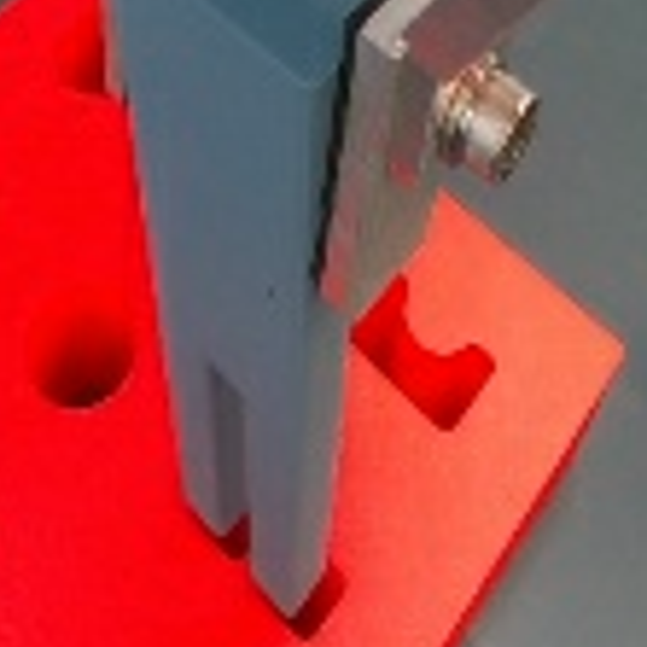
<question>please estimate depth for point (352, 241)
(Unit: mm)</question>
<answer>About 128 millimeters.</answer>
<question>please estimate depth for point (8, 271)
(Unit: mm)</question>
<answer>About 279 millimeters.</answer>
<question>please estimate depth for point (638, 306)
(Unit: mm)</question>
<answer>About 357 millimeters.</answer>
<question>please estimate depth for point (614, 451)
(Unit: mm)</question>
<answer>About 329 millimeters.</answer>
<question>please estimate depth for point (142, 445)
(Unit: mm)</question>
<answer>About 257 millimeters.</answer>
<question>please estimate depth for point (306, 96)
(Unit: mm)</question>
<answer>About 115 millimeters.</answer>
